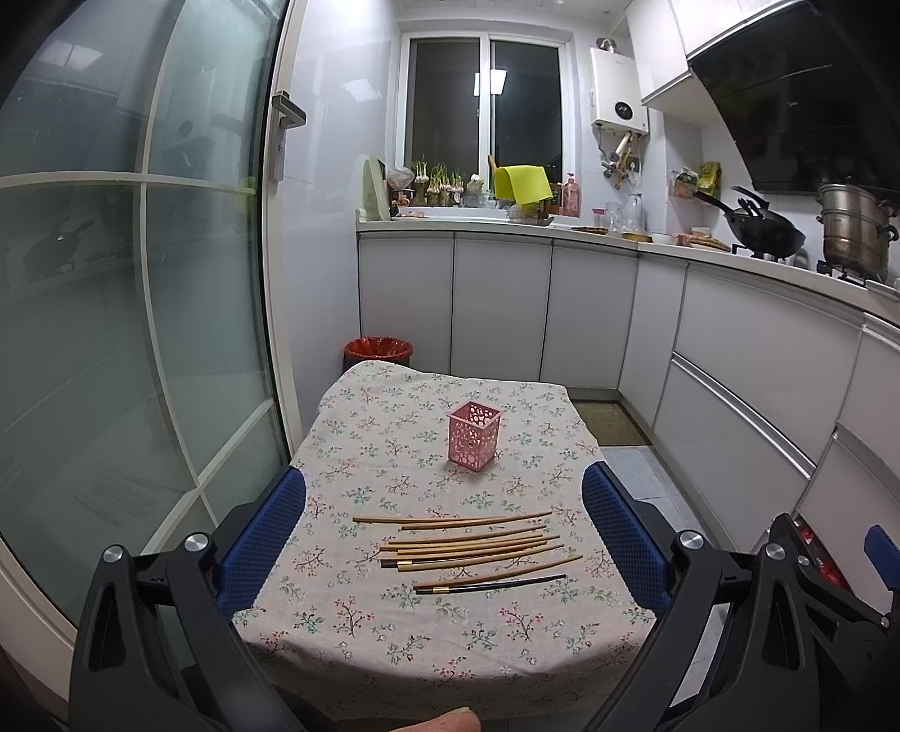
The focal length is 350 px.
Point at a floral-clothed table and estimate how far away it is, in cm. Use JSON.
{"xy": [393, 637], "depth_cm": 31.1}
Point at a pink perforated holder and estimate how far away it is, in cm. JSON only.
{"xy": [473, 434], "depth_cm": 60.4}
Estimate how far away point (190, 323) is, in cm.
34.5
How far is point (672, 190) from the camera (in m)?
1.319
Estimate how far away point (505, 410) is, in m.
0.845
